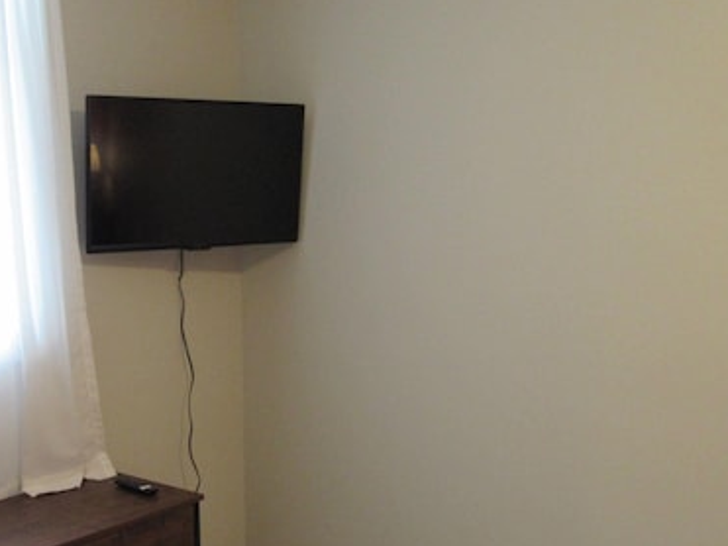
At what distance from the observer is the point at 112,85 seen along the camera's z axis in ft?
9.21

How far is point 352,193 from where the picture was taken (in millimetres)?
3017

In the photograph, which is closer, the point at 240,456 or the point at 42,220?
the point at 42,220

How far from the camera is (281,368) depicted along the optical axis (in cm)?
323

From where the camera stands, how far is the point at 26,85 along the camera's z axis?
2.44m

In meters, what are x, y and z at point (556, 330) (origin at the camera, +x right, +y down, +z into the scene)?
(0.57, 0.18, 2.63)

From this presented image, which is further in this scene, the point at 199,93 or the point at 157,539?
the point at 199,93

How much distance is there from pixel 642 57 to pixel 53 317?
1823mm

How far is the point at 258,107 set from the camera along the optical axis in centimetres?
292

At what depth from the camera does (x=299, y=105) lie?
3068 millimetres

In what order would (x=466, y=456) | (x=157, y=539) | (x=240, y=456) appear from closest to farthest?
(x=157, y=539) < (x=466, y=456) < (x=240, y=456)

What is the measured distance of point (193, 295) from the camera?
313 cm

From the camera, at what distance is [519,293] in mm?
2693

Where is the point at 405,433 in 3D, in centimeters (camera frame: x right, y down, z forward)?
(14, 55, 294)

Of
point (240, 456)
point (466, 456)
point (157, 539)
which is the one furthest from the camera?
point (240, 456)

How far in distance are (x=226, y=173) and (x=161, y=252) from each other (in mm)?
397

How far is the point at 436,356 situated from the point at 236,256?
0.92 metres

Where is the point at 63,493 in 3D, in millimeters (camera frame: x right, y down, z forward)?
(-903, 665, 2461)

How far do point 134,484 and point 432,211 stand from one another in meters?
1.29

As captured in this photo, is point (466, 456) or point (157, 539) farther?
point (466, 456)

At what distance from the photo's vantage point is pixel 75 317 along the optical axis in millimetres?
2592

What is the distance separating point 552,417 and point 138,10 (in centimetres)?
189

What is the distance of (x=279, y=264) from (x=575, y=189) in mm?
1125
